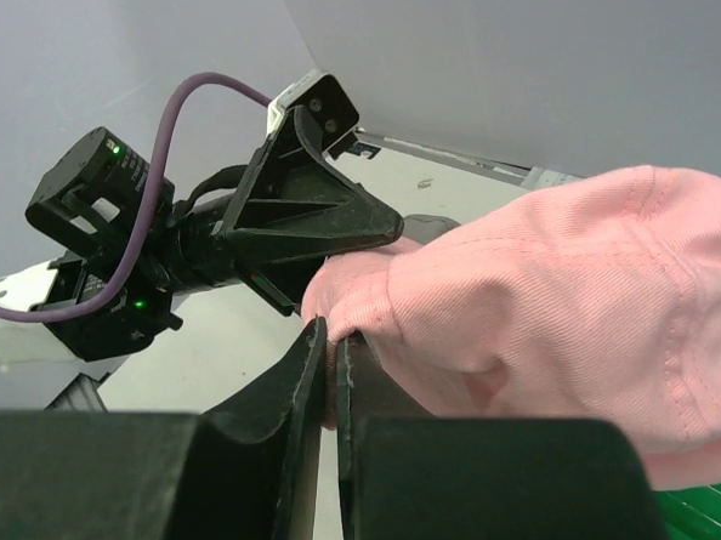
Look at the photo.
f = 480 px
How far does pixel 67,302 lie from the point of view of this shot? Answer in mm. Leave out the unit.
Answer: 318
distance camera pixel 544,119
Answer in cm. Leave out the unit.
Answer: 68.7
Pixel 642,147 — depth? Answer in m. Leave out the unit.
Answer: 0.611
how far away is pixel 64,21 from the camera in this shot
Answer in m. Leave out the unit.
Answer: 0.667
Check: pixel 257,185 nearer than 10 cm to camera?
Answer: no
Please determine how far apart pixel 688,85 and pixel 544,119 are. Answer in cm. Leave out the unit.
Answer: 19.6
